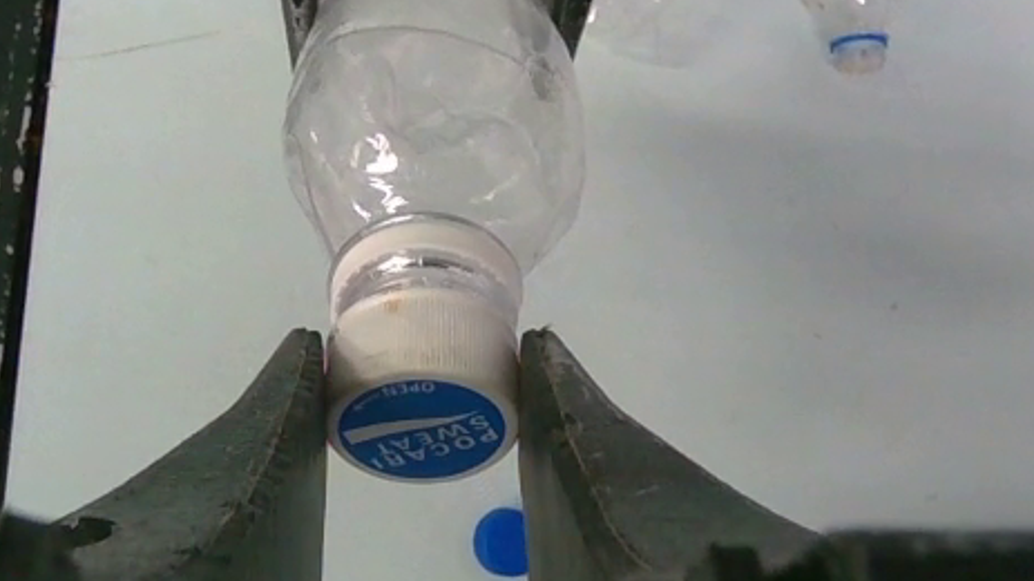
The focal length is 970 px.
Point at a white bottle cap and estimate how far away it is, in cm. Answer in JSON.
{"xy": [425, 343], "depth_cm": 13.2}
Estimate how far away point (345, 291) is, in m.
0.15
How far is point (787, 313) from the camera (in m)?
0.52
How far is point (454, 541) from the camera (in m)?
0.43
